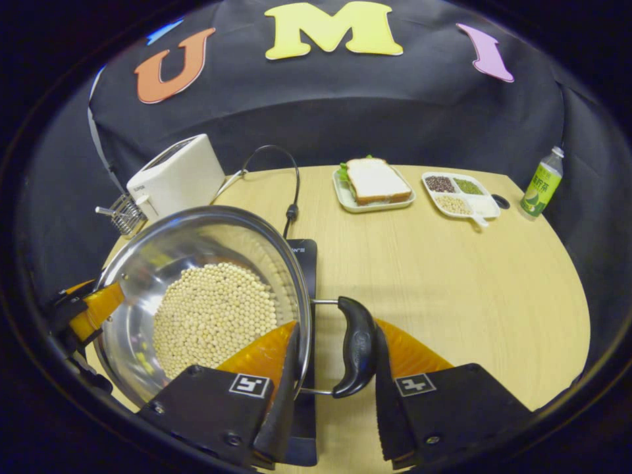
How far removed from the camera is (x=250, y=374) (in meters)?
0.074

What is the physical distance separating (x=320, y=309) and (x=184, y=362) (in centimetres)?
18.6

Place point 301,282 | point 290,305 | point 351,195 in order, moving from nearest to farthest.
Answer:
1. point 301,282
2. point 290,305
3. point 351,195

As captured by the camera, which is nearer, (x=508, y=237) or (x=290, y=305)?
(x=290, y=305)

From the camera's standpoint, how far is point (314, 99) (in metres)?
0.453

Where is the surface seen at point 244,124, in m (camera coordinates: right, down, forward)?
(-0.209, -0.362, 0.502)

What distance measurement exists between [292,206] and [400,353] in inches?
13.13

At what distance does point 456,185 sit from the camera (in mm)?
388

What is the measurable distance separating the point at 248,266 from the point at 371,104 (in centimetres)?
54.7

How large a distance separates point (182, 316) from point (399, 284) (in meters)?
0.288

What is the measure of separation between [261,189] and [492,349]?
0.558m

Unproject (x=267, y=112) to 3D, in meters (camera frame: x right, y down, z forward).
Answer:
(-0.138, -0.384, 0.474)

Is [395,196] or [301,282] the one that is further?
[395,196]

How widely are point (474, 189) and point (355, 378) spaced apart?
0.502 meters

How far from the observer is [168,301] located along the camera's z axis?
8.37 inches

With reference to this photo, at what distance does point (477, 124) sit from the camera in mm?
430

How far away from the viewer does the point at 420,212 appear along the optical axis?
1.210ft

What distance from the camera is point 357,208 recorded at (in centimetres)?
37.3

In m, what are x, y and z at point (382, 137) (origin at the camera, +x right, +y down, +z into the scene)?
(0.187, -0.330, 0.534)

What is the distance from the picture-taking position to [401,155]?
0.572 metres

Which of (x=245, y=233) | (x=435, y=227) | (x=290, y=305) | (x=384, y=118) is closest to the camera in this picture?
(x=290, y=305)

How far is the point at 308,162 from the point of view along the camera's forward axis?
60.8 cm
